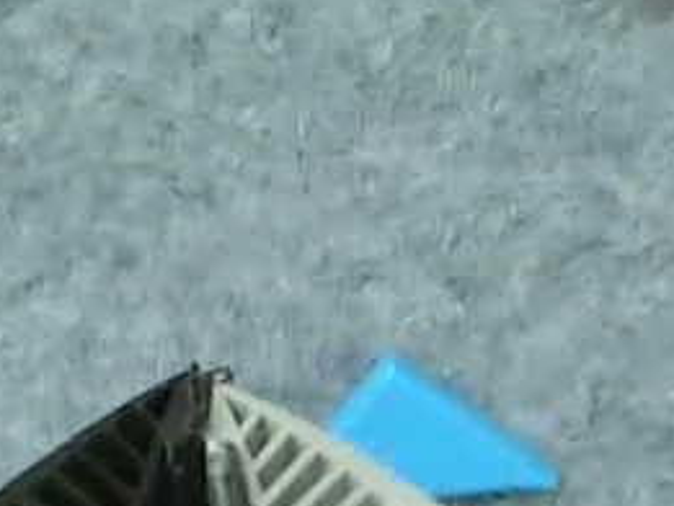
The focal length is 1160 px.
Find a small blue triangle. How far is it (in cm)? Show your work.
Pixel: (406, 422)
Endpoints: (358, 389), (509, 493)
Apparent size = √((509 - 358)² + (493 - 389)²) = 183 px
Physical size ≈ 3.0 cm
Distance = focal length · physical size / apparent size = 1160 · 3.0 / 183 = 19.0 cm
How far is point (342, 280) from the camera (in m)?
0.192
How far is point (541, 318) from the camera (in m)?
0.189
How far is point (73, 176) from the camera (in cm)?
19.3
